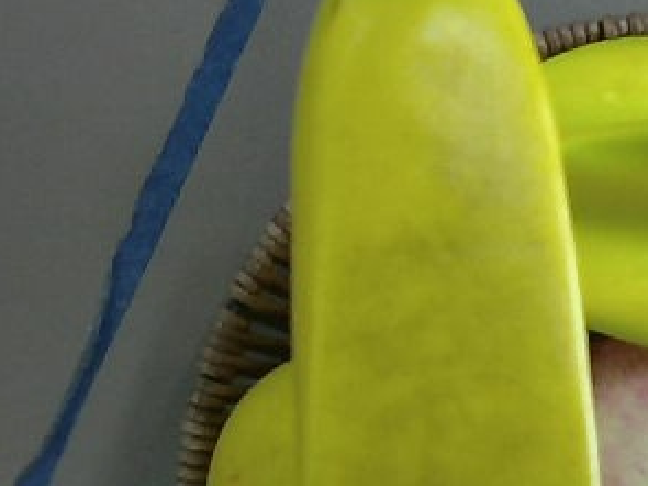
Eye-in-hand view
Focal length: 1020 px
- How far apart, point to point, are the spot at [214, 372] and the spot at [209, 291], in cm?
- Approximately 4.6 cm.
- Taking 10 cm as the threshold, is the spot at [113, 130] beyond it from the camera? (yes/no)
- Yes.
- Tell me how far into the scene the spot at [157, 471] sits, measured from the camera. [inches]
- Approximately 11.2 in.
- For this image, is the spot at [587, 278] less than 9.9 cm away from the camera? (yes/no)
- No.
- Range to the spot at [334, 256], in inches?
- Approximately 5.2 in.
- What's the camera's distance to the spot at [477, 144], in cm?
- Approximately 12.9 cm.
